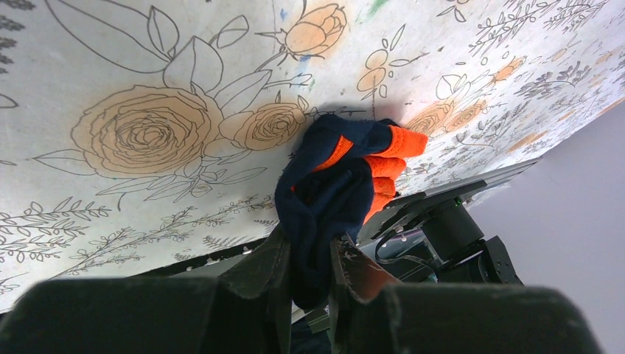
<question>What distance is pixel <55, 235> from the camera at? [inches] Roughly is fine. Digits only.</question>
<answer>4</answer>
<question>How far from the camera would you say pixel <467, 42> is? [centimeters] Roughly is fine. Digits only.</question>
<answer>13</answer>
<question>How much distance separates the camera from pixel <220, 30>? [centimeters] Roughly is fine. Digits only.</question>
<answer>8</answer>
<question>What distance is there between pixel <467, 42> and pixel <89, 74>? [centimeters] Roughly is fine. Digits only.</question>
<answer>14</answer>
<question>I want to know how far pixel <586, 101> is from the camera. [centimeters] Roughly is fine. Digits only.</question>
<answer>35</answer>
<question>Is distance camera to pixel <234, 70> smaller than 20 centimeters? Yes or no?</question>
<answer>Yes</answer>
